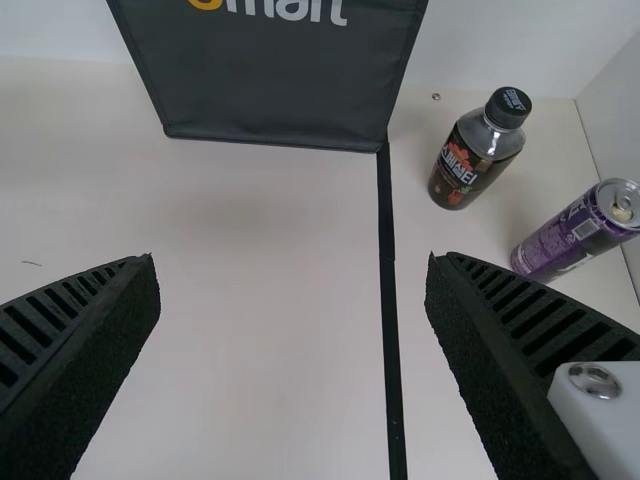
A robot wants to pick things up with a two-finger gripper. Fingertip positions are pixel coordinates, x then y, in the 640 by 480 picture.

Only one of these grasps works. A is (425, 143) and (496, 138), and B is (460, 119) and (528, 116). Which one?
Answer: B

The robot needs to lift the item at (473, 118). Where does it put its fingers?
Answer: [[456, 111], [540, 136]]

